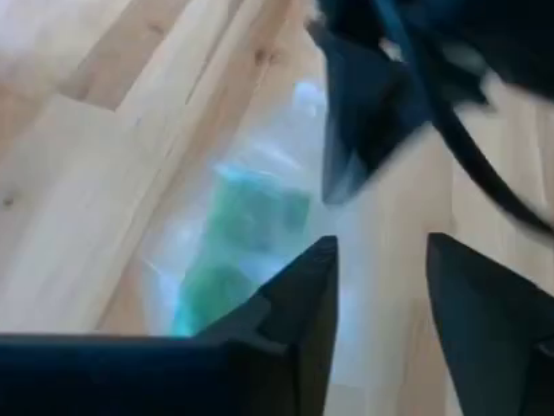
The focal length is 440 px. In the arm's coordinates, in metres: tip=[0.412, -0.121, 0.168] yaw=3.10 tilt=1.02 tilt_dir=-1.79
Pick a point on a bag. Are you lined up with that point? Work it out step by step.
Bag: pixel (242, 228)
Where the gripper would land, going straight down: (270, 396)
Gap right in the image ≈ -0.030 m
Gap up in the image ≈ 0.104 m
Image right, in the arm's axes = (cos(yaw), sin(yaw)) = (cos(3.10), sin(3.10)) = (-0.999, 0.042)
Image up, in the arm's axes = (-sin(yaw), cos(yaw)) = (-0.042, -0.999)
Move = gap right × image right + gap up × image up = -0.030 × (-0.999, 0.042) + 0.104 × (-0.042, -0.999) = (0.026, -0.105) m
New position = tip + move = (0.412, -0.121) + (0.026, -0.105) = (0.438, -0.226) m
Distance to move = √(0.026² + (-0.105)²) = 0.108 m
Lined up (within 0.02 m)? 0.108 ≥ 0.02, so no
